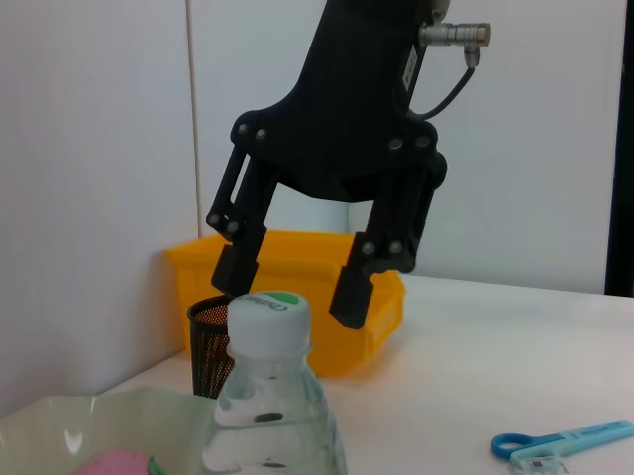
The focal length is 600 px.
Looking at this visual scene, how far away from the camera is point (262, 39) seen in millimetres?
766

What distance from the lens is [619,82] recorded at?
32.41 inches

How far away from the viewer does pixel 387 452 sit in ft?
1.495

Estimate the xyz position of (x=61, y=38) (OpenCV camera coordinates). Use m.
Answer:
(-0.205, -0.167, 0.503)

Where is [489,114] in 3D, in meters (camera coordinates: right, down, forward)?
(0.268, -0.189, 0.909)

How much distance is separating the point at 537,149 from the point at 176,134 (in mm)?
531

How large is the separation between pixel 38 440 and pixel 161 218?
10.54 inches

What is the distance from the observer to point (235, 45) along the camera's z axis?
0.715m

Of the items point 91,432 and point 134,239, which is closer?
point 91,432

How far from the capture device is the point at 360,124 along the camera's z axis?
0.247 m

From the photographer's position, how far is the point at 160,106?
610 mm

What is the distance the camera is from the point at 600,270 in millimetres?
870

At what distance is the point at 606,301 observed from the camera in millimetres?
811

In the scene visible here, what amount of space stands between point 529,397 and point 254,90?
474mm

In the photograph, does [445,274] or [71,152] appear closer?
[71,152]

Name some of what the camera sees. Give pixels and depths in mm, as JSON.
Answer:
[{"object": "wall panels", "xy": [555, 139], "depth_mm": 869}]

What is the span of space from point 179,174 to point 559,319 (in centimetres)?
48.6
